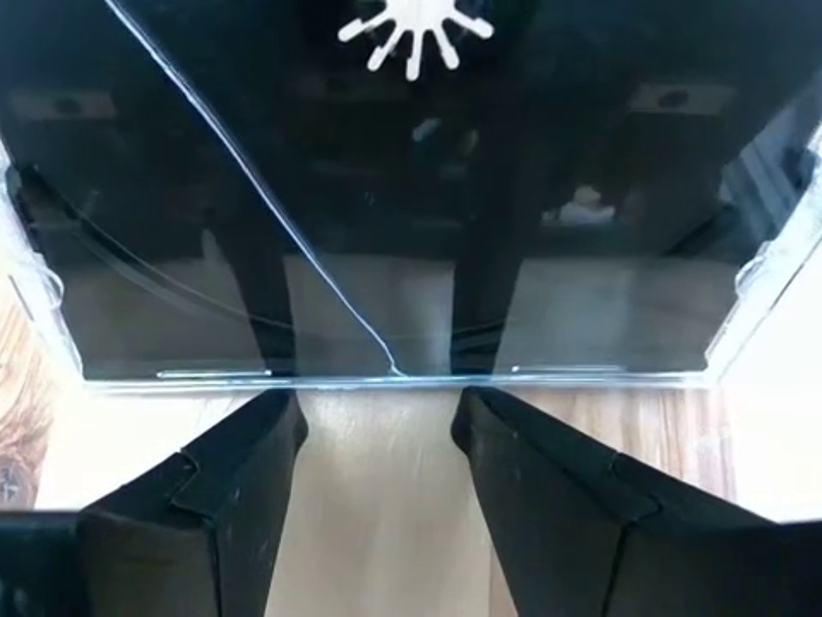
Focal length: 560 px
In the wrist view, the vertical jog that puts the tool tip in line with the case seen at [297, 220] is 4.1 cm up.
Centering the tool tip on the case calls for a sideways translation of 1.5 cm to the left.
